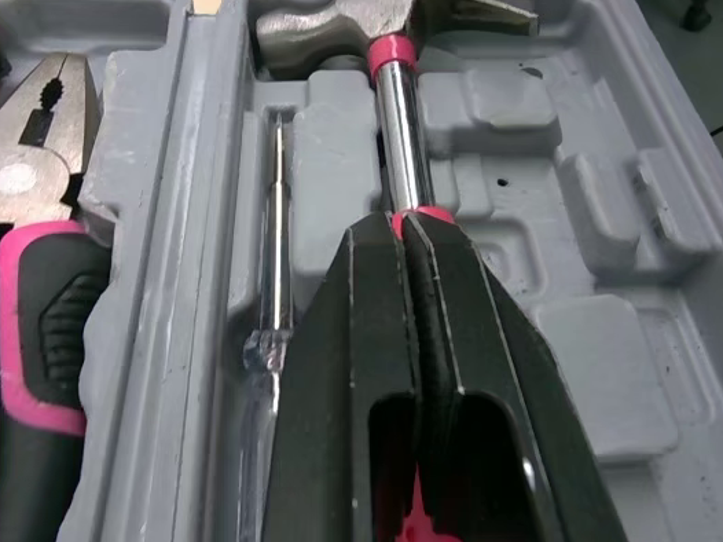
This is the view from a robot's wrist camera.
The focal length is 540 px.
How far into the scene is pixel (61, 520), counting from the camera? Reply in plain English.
The estimated depth of pixel (61, 520) from the camera is 86 millimeters.

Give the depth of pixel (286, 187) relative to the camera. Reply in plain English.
The picture puts pixel (286, 187) at a depth of 124 millimeters.

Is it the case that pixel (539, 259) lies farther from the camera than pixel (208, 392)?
yes

